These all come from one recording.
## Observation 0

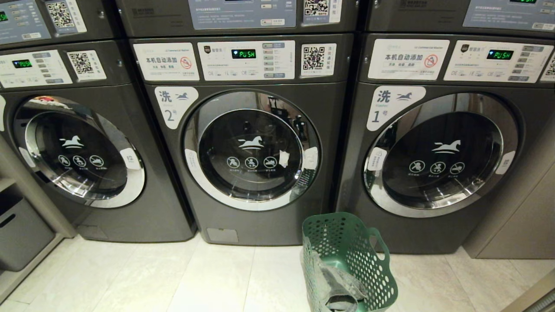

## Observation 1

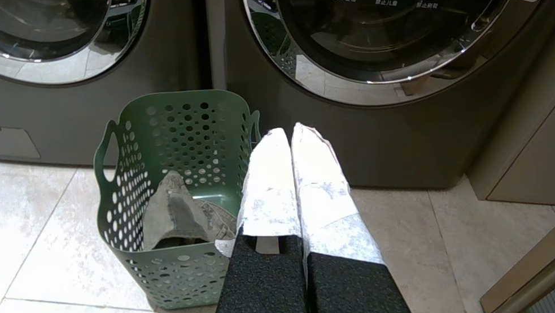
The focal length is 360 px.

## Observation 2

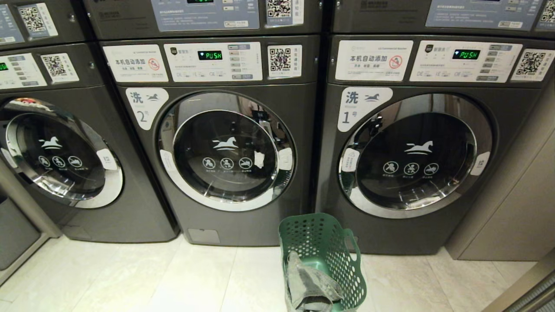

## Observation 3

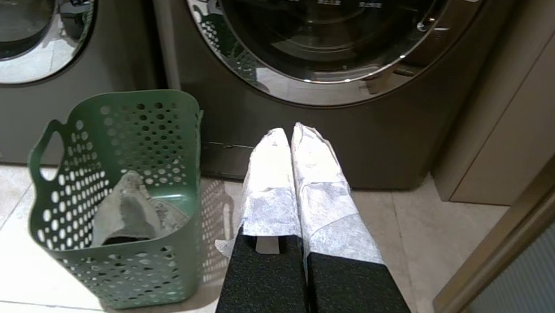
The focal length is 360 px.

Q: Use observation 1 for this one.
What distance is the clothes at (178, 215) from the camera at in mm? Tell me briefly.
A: 787 mm from the camera.
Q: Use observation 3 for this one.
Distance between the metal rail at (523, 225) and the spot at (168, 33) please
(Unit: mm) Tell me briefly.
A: Around 683 mm.
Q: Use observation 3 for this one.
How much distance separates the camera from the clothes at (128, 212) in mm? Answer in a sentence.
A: The clothes at (128, 212) sit about 780 mm away.
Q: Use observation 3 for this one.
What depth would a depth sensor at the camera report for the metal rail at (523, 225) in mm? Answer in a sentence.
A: It's about 463 mm away.
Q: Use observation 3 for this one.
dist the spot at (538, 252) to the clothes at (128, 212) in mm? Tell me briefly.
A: Just about 731 mm.
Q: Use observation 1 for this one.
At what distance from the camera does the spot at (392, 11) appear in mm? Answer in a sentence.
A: I'd estimate 686 mm.
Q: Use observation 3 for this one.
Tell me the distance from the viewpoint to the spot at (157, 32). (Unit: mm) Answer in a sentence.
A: It's about 788 mm away.
